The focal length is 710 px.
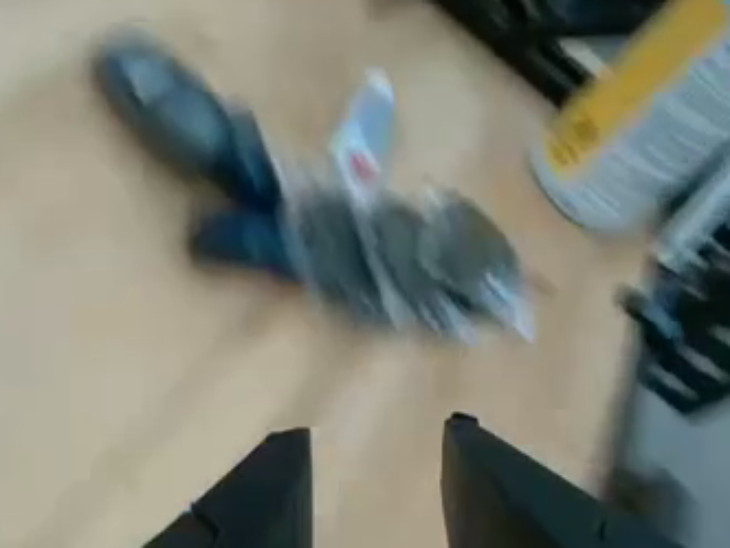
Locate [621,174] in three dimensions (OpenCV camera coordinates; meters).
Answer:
(0.198, -0.076, 0.577)

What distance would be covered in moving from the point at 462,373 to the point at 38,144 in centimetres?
27.8

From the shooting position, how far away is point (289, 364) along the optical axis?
37.7 centimetres

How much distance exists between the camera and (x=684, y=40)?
52.3cm

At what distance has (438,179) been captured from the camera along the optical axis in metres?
0.547

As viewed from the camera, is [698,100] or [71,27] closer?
[71,27]

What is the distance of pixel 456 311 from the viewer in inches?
18.01

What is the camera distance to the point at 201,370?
1.139ft

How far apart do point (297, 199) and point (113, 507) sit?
220mm

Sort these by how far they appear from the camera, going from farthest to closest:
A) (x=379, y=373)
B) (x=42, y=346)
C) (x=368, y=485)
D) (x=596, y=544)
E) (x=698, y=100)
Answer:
(x=698, y=100)
(x=379, y=373)
(x=368, y=485)
(x=42, y=346)
(x=596, y=544)

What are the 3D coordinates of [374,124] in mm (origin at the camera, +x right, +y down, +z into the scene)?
(6, -106, 520)

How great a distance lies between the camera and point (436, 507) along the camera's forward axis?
0.375m

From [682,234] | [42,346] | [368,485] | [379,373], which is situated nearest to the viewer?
[42,346]

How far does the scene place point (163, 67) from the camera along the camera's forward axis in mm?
403

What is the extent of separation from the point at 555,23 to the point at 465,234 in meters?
0.301

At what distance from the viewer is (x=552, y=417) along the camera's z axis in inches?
18.29

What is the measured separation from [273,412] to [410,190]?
0.738 feet

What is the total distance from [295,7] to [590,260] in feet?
1.026

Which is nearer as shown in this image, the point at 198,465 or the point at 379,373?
the point at 198,465

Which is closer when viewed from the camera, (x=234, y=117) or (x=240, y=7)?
(x=234, y=117)

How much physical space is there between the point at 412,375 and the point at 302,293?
8.1cm

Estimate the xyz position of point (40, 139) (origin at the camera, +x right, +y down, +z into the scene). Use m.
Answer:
(-0.175, -0.072, 0.375)

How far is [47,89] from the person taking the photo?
0.397 metres
